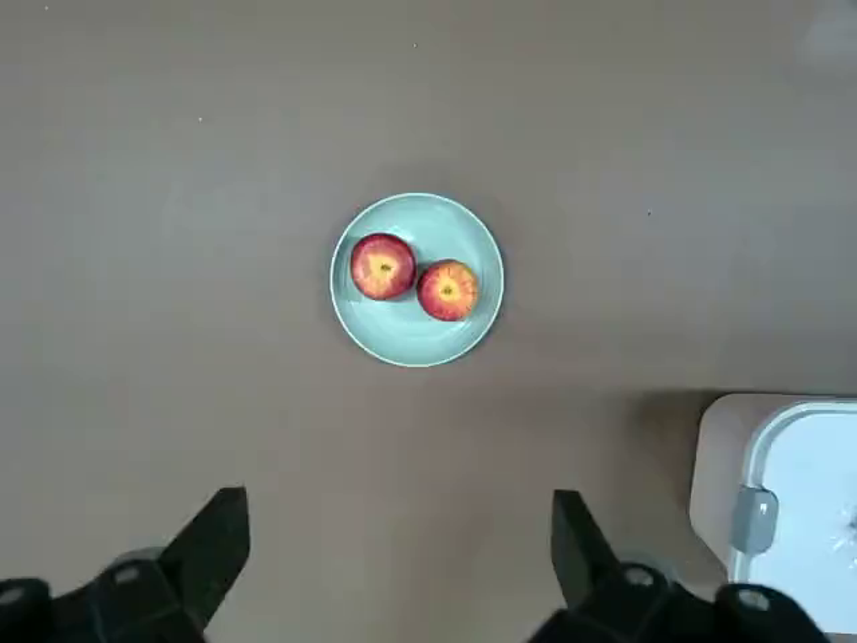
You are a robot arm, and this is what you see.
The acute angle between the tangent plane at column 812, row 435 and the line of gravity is 89°.
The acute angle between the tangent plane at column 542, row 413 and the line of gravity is 90°.
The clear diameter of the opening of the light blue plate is 18.5 cm.
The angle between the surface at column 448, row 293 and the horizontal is 3°.
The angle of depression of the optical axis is 84°.
